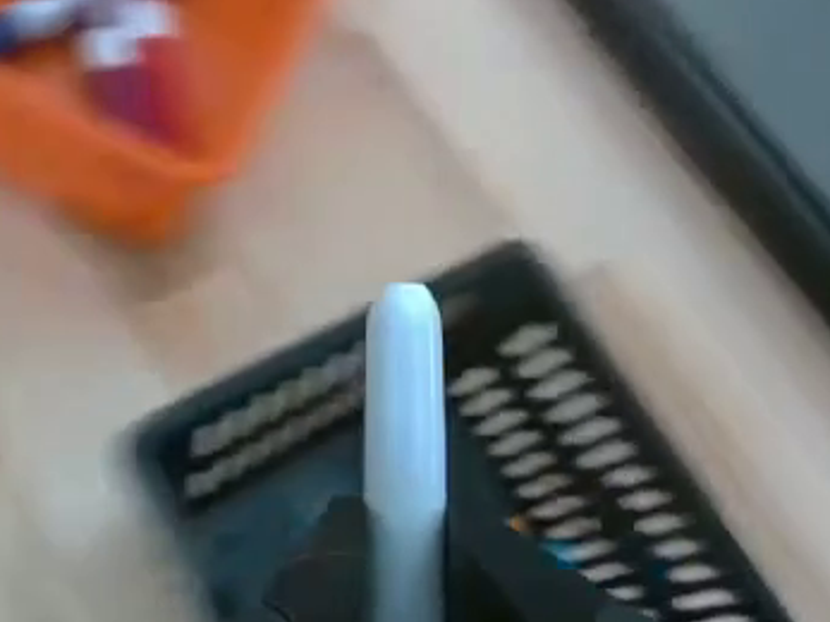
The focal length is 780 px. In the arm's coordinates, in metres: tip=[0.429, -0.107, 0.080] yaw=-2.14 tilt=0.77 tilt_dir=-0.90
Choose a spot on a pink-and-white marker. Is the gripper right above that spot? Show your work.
Pink-and-white marker: pixel (403, 434)
Going straight down, the gripper lands at: (407, 526)
Gap right in the picture ~ -0.004 m
Gap up in the picture ~ 0.010 m
Picture right, in the arm's axes = (cos(yaw), sin(yaw)) = (cos(-2.14), sin(-2.14)) = (-0.539, -0.842)
Picture up, in the arm's axes = (-sin(yaw), cos(yaw)) = (0.842, -0.539)
Move = gap right * picture right + gap up * picture up = -0.004 * (-0.539, -0.842) + 0.010 * (0.842, -0.539) = (0.011, -0.002) m
New position = tip + move = (0.429, -0.107) + (0.011, -0.002) = (0.440, -0.109) m
Length of the move = sqrt(0.011**2 + (-0.002)**2) = 0.011 m
Lined up (within 0.02 m)? 0.011 < 0.02, so yes
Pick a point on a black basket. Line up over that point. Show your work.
Black basket: pixel (568, 508)
Going straight down, the gripper lands at: (407, 526)
Gap right in the picture ~ 0.078 m
Gap up in the picture ~ 0.023 m
Picture right, in the arm's axes = (cos(yaw), sin(yaw)) = (cos(-2.14), sin(-2.14)) = (-0.539, -0.842)
Picture up, in the arm's axes = (-sin(yaw), cos(yaw)) = (0.842, -0.539)
Move = gap right * picture right + gap up * picture up = 0.078 * (-0.539, -0.842) + 0.023 * (0.842, -0.539) = (-0.023, -0.078) m
New position = tip + move = (0.429, -0.107) + (-0.023, -0.078) = (0.406, -0.185) m
Length of the move = sqrt((-0.023)**2 + (-0.078)**2) = 0.081 m
Lined up already (within 0.02 m)? 0.081 >= 0.02, so no
